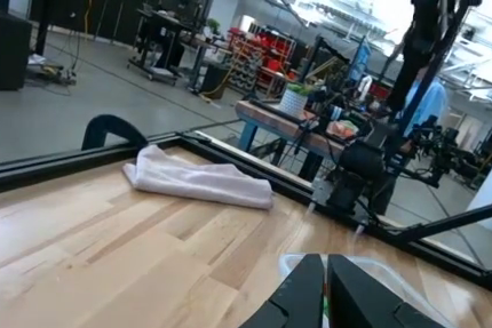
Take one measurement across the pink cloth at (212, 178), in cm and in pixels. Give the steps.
Physical span ≈ 24.1 cm
Opposite edges: (125, 164), (270, 188)
Span in the image = √((270 - 125)² + (188 - 164)²) = 147 px
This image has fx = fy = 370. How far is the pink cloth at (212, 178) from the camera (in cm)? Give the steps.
Distance = focal length × physical span / span in the image = 370 × 24.1 / 147 = 60.7 cm
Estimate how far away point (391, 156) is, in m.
0.71
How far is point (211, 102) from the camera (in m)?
5.28
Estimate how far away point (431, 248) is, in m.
0.79
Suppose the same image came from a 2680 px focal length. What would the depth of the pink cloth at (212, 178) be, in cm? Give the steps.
Distance = focal length × physical span / span in the image = 2680 × 24.1 / 147 = 439.4 cm
